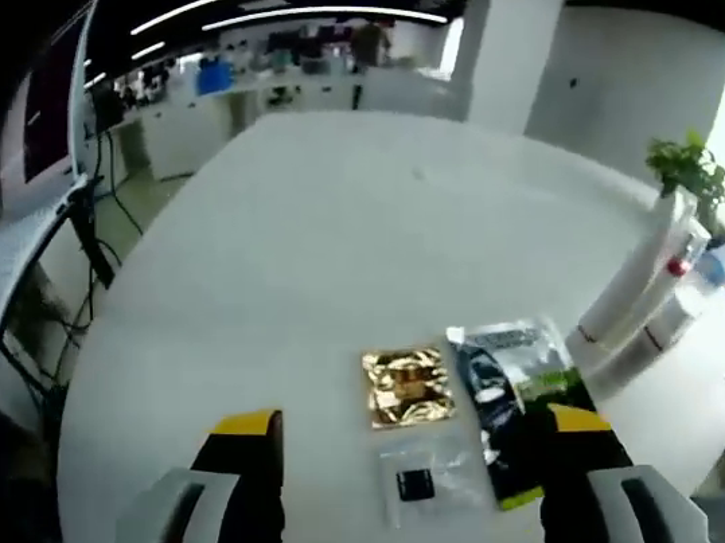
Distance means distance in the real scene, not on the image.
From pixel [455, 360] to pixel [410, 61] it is 5328 mm.
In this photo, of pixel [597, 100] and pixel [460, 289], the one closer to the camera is pixel [460, 289].
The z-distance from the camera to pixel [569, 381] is 187 mm.
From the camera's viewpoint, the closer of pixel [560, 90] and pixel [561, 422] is pixel [561, 422].
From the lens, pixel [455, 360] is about 213 mm away.
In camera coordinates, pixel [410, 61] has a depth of 3935 mm.
